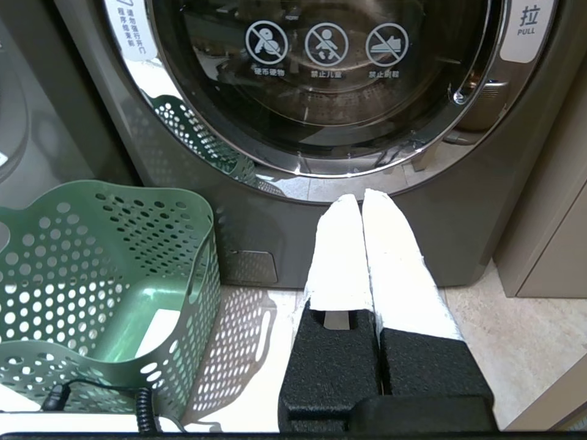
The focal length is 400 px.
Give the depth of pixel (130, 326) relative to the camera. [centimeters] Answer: 85.9
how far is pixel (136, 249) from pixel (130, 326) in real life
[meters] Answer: 0.163
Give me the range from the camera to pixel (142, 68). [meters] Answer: 0.524
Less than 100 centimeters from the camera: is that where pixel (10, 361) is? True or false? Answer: true
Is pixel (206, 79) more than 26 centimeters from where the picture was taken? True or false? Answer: true
